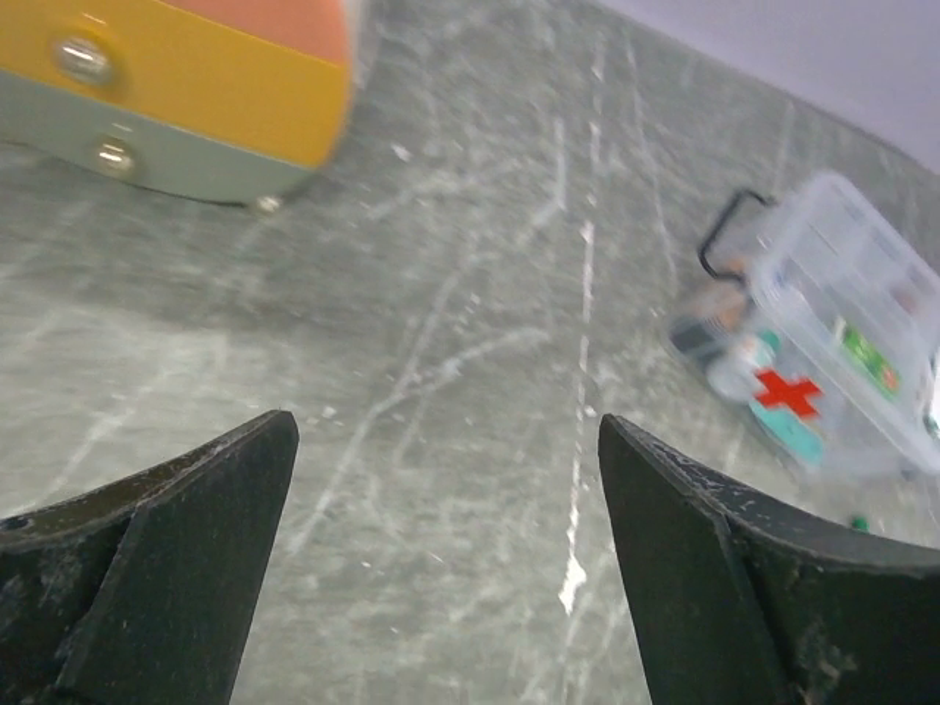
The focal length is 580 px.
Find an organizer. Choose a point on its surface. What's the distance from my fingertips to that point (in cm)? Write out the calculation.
Where the fingertips would meet: pixel (473, 429), depth ≈ 14.9 cm
Organizer: pixel (811, 331), depth ≈ 40.4 cm
Ahead = object depth − fingertip depth = 40.4 − 14.9 = 25.5 cm
Right of the fingertips ≈ 24.2 cm
Down from the fingertips ≈ -3.7 cm
Straight-line distance = √(ahead² + right² + down²) = √(25.5² + 24.2² + (-3.7)²) = 35.3 cm
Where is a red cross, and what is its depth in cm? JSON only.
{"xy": [795, 395], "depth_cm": 45.4}
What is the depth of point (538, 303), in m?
0.474
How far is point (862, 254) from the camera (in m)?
0.462
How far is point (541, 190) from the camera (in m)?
0.510
